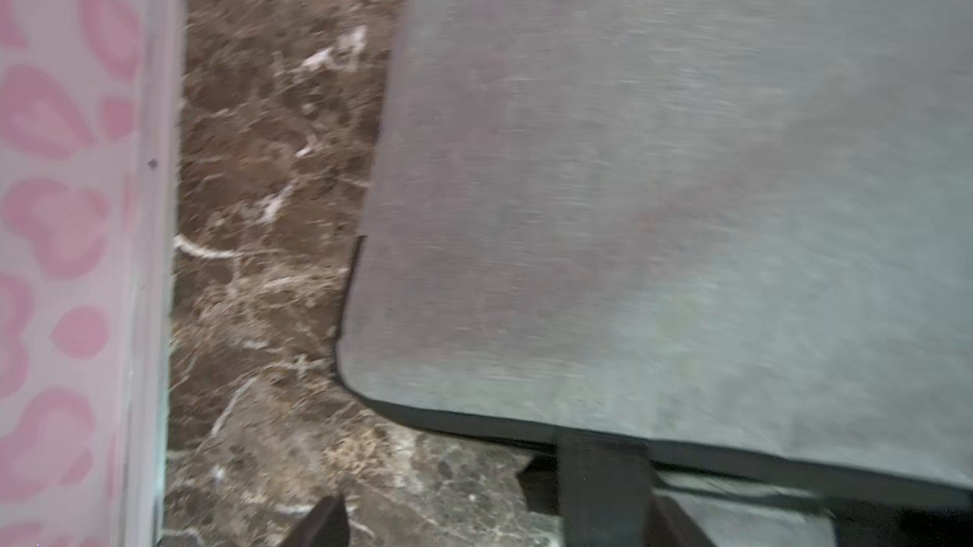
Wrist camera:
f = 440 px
(1) Which horizontal and vertical shift centers the end effector on the black handle strap at [601, 523]? Tell me briefly.
Solution: Slide 3.8 centimetres right and 5.9 centimetres down.
(2) how far forward along the gripper's axis is the black handle strap at [601, 523] relative to the finger tips
Tell me briefly.
Solution: 4.0 centimetres more.
